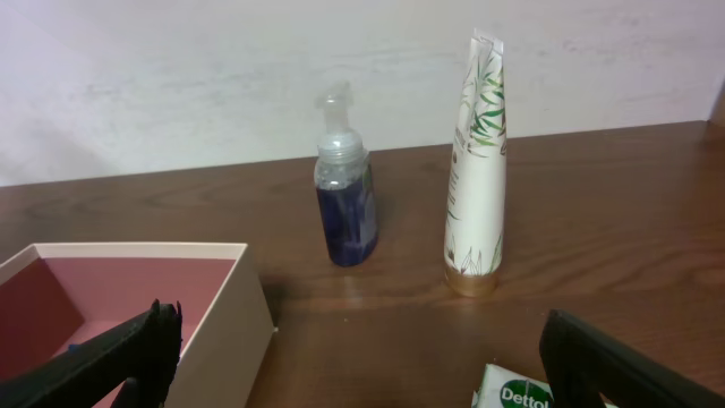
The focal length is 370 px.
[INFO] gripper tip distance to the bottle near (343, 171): 0.24 m
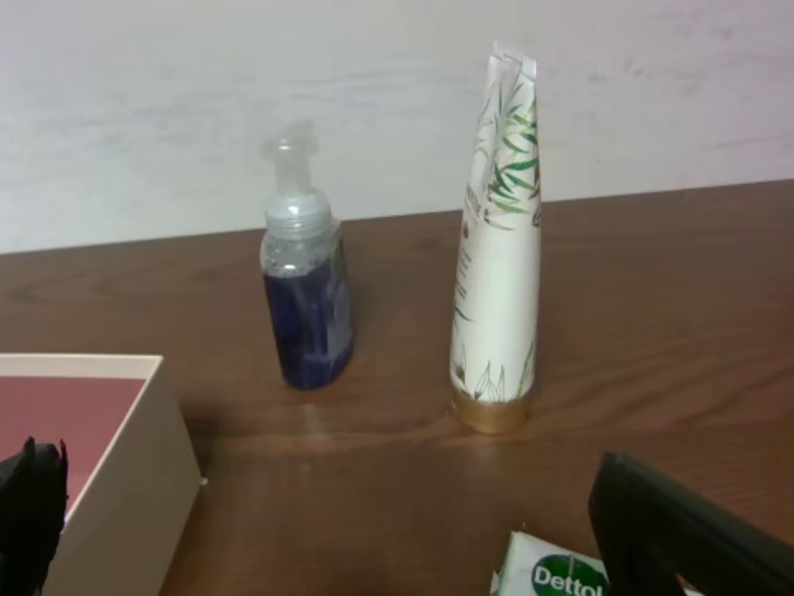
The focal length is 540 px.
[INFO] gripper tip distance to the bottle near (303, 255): 0.24 m
